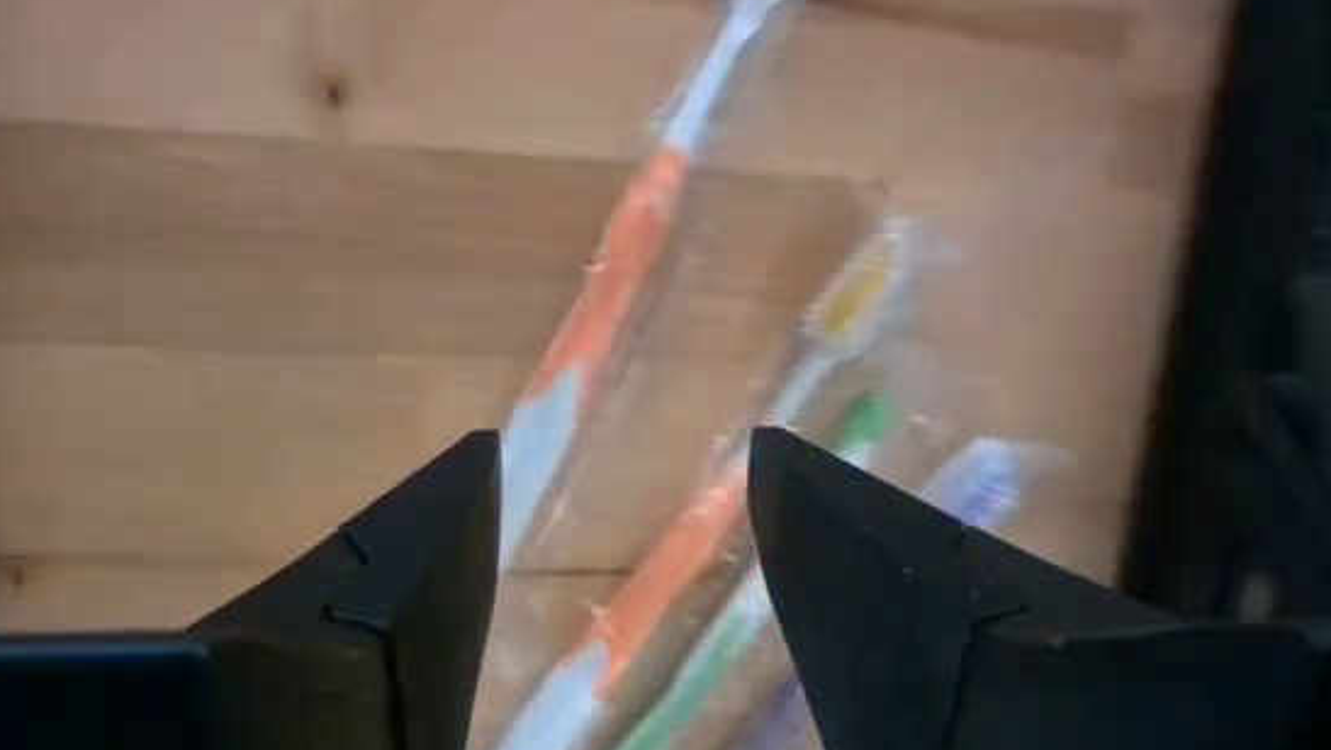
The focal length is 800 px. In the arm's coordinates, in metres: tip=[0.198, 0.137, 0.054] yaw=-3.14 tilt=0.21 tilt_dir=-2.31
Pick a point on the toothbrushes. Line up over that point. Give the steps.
Toothbrushes: at (631, 269)
Going straight down, the gripper lands at: (568, 356)
Error right in the picture ≈ 0.014 m
Error up in the picture ≈ 0.019 m
Picture right, in the arm's axes = (cos(yaw), sin(yaw)) = (cos(-3.14), sin(-3.14)) = (-1.000, -0.002)
Picture up, in the arm's axes = (-sin(yaw), cos(yaw)) = (0.002, -1.000)
Move = error right · picture right + error up · picture up = 0.014 · (-1.000, -0.002) + 0.019 · (0.002, -1.000) = (-0.014, -0.019) m
Goal = tip + move = (0.198, 0.137) + (-0.014, -0.019) = (0.184, 0.118) m
Length of the move = √((-0.014)² + (-0.019)²) = 0.024 m
Lined up before moving (within 0.02 m)? 0.024 ≥ 0.02, so no
